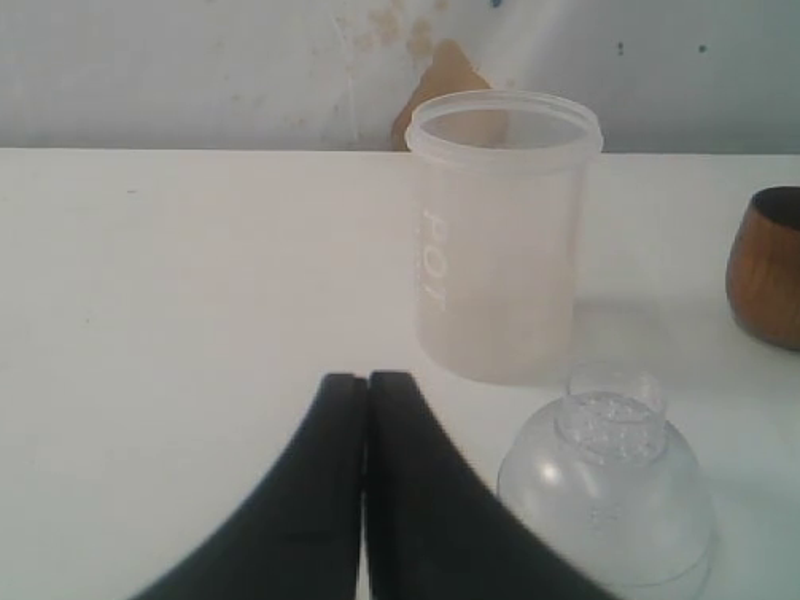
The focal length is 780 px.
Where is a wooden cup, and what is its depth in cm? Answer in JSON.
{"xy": [799, 268], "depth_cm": 40.6}
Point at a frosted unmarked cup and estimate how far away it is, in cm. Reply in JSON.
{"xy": [500, 244], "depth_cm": 37.4}
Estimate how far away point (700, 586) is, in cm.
30.4
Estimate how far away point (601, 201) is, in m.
0.61
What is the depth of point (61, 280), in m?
0.52
